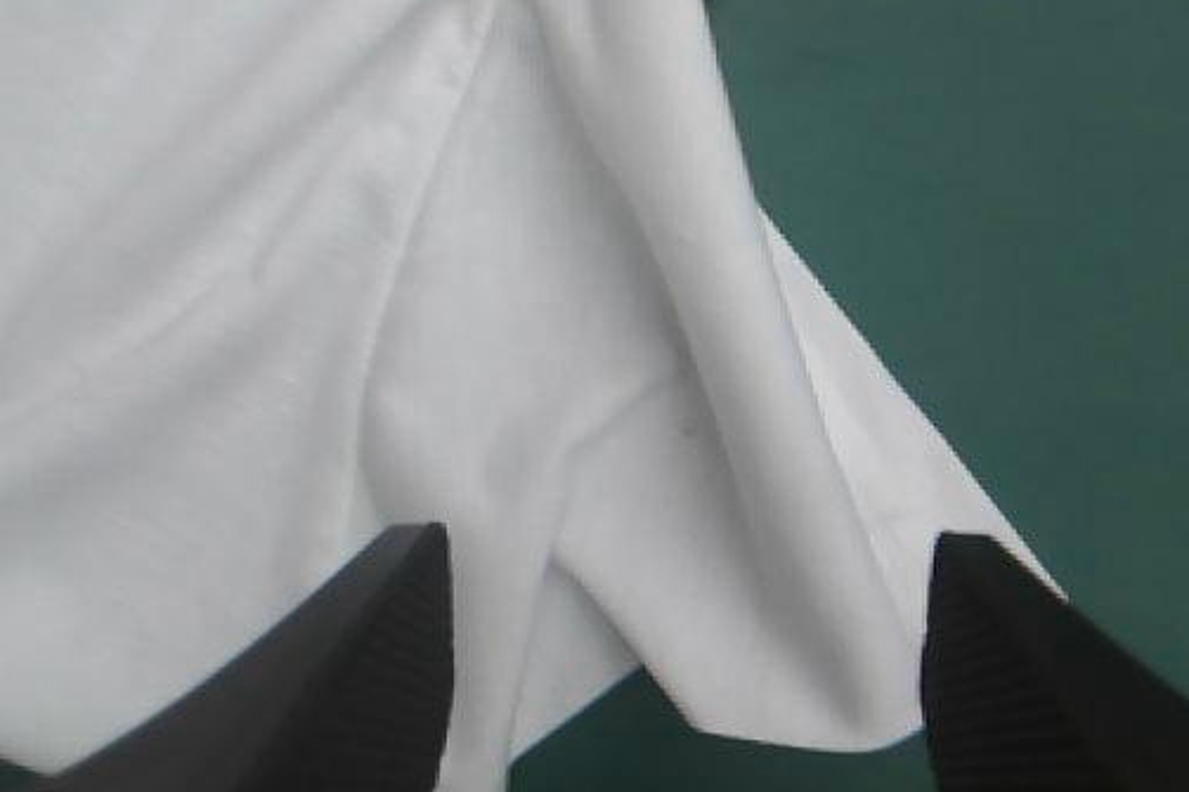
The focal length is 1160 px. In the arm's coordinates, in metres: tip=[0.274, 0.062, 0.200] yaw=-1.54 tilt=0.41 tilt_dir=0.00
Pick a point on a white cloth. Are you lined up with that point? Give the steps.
White cloth: pixel (339, 218)
Spot straight below the gripper: (672, 489)
Error right in the picture ≈ -0.069 m
Error up in the picture ≈ 0.054 m
Picture right, in the arm's axes = (cos(yaw), sin(yaw)) = (cos(-1.54), sin(-1.54)) = (0.031, -1.000)
Picture up, in the arm's axes = (-sin(yaw), cos(yaw)) = (1.000, 0.031)
Move = error right * picture right + error up * picture up = -0.069 * (0.031, -1.000) + 0.054 * (1.000, 0.031) = (0.052, 0.071) m
New position = tip + move = (0.274, 0.062) + (0.052, 0.071) = (0.326, 0.133) m
Distance to move = sqrt(0.052^2 + 0.071^2) = 0.088 m
Lined up (within 0.02 m)? 0.088 >= 0.02, so no
